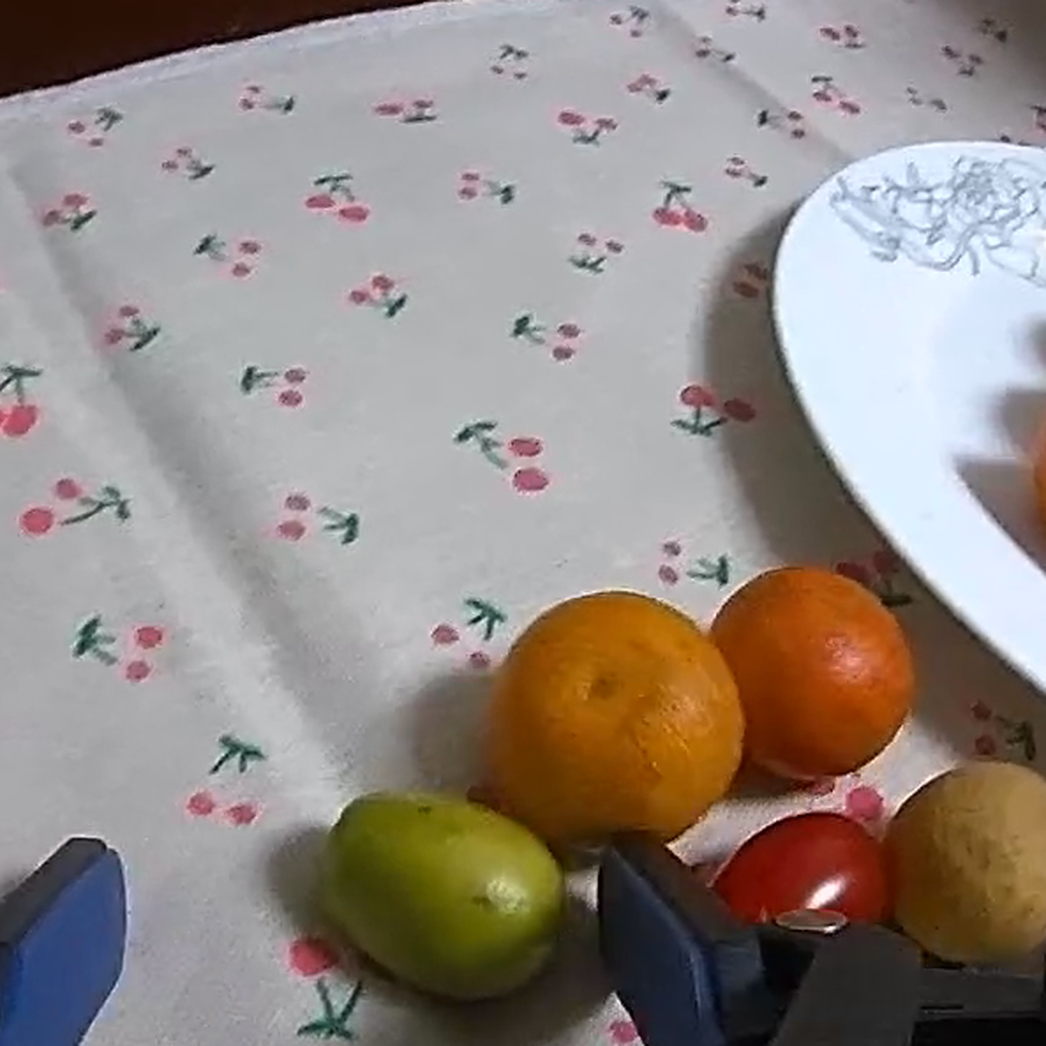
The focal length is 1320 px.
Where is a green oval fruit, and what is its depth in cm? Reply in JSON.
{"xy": [431, 884], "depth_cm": 15.4}
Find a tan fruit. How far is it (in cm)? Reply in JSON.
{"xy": [979, 852], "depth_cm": 15.7}
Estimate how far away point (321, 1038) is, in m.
0.16
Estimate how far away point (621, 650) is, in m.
0.17
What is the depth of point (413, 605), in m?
0.21
